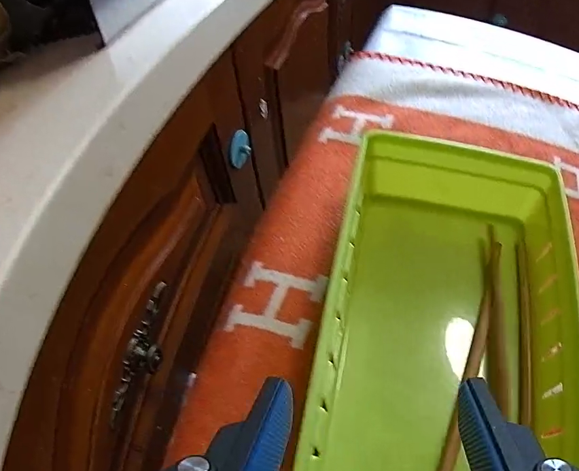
### What is the depth value of the white countertop at column 51, row 177 (mm)?
165 mm.

### Compare the depth of pixel column 278, row 109 and the lime green tray at column 567, row 299; which is closer to the camera?
The lime green tray at column 567, row 299.

### How far from the camera would you say pixel column 501, row 454 is (mm)?
72 mm.

